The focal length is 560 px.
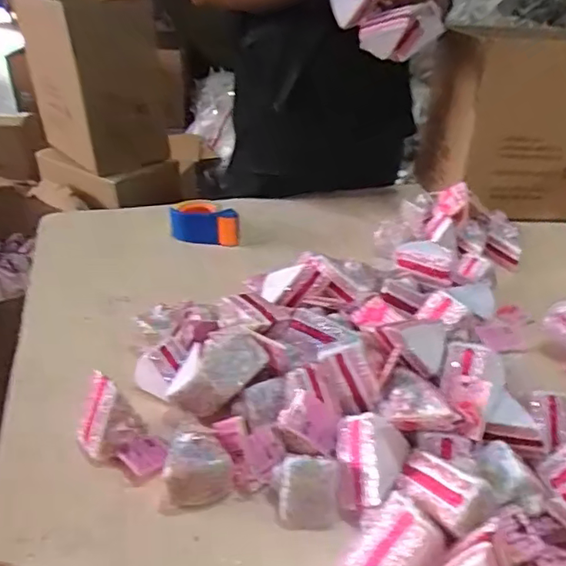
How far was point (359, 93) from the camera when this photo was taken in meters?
1.249

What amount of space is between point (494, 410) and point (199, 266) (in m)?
0.709

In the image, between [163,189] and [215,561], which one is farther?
[163,189]

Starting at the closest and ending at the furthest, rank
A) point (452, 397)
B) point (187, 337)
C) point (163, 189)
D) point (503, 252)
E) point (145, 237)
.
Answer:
point (452, 397)
point (187, 337)
point (503, 252)
point (145, 237)
point (163, 189)

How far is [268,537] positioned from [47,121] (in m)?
1.742

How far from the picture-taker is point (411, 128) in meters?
1.324

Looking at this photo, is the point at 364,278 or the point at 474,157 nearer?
the point at 364,278

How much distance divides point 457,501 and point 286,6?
1.024 m

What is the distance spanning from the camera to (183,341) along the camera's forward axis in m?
0.763

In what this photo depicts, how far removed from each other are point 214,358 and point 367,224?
64.6 centimetres

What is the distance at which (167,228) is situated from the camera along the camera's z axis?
1.171 m

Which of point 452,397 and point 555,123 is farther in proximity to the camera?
point 555,123

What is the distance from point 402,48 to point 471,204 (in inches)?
13.06

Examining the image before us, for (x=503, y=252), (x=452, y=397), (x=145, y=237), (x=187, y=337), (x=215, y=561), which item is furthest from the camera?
(x=145, y=237)

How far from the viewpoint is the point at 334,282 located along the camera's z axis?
79.4cm

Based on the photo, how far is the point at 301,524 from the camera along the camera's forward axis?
1.851ft

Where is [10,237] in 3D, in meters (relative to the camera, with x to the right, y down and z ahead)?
(-0.945, -0.159, 1.936)

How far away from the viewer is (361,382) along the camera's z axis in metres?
0.636

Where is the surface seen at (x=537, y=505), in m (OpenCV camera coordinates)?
(0.246, 0.215, 0.540)

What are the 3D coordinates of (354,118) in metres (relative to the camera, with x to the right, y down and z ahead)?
(0.173, -0.396, 1.340)

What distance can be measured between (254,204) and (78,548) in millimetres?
909

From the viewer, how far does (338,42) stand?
112.9 cm

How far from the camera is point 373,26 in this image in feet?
3.505
